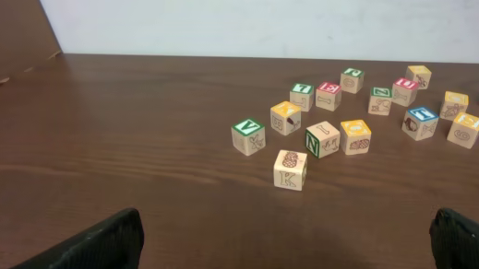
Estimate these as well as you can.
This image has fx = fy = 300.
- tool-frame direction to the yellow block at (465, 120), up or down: down
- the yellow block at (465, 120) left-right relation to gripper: right
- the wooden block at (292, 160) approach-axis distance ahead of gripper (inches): 7.6
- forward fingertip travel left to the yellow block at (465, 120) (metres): 0.264
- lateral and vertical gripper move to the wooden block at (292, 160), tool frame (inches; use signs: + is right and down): [0.3, 4.1]
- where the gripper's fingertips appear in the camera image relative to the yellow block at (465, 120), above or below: below
